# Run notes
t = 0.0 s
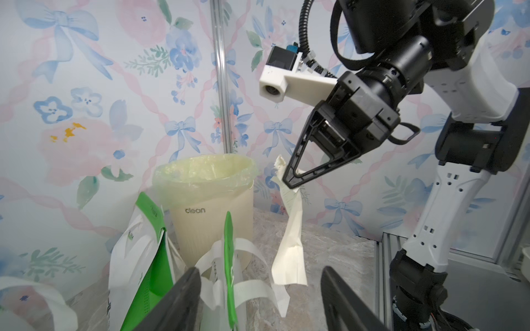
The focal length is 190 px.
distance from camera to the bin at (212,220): 45.2 centimetres
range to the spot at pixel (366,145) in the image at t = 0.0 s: 17.9 centimetres
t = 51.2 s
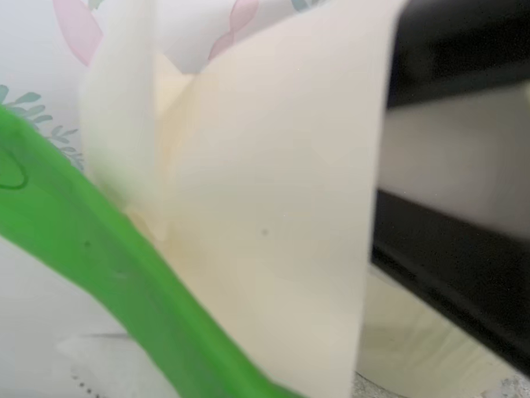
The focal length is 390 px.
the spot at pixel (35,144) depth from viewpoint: 5.9 centimetres
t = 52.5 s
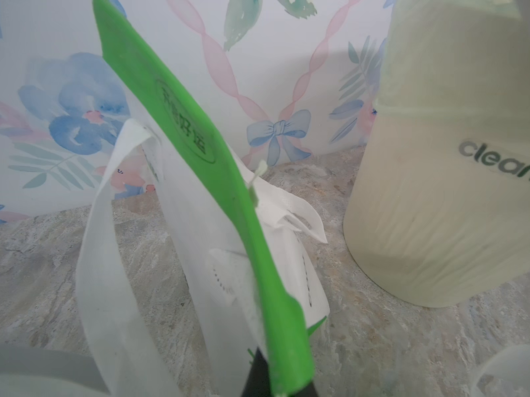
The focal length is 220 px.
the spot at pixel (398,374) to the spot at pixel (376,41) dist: 51.2 centimetres
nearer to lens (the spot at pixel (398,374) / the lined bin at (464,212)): the lined bin at (464,212)
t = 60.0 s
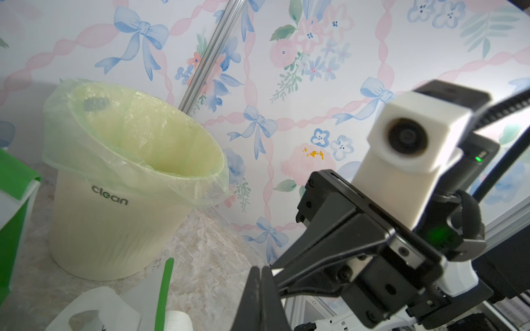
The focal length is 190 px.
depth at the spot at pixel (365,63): 55.0 centimetres
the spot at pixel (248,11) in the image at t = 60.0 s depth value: 63.8 centimetres
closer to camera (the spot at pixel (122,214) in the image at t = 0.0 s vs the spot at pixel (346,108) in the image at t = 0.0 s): the spot at pixel (346,108) in the image at t = 0.0 s
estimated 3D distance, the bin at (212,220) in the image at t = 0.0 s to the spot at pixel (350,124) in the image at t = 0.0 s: 37.5 centimetres
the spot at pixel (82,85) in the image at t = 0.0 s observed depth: 49.4 centimetres
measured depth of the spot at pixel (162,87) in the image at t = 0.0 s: 67.6 centimetres
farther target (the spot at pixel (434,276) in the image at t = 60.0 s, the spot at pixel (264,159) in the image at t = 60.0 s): the spot at pixel (264,159) in the image at t = 60.0 s
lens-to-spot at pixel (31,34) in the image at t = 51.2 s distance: 34.5 centimetres
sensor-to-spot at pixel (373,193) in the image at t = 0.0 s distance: 68.7 centimetres
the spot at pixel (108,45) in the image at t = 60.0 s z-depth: 44.6 centimetres
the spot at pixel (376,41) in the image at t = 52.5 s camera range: 41.8 centimetres
